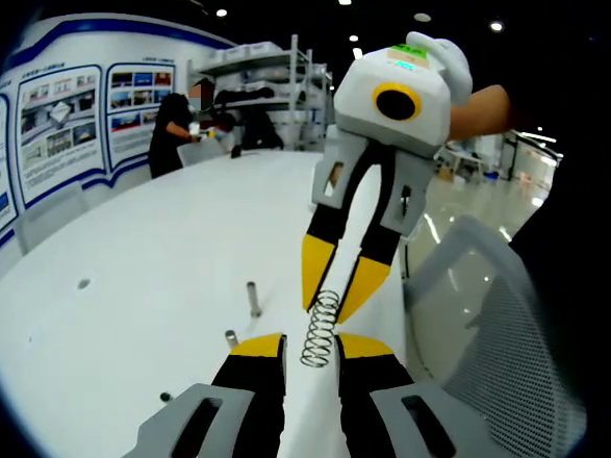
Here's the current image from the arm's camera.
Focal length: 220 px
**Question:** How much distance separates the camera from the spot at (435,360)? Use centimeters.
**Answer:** 21.3 centimeters.

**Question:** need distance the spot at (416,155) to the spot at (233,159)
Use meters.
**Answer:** 1.427 meters.

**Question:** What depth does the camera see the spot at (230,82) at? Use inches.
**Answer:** 109.7 inches.

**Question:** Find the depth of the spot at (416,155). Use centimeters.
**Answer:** 13.7 centimeters.

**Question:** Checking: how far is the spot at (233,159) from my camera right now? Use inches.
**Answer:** 54.4 inches.

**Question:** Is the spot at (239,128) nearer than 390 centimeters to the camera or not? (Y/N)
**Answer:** Y.

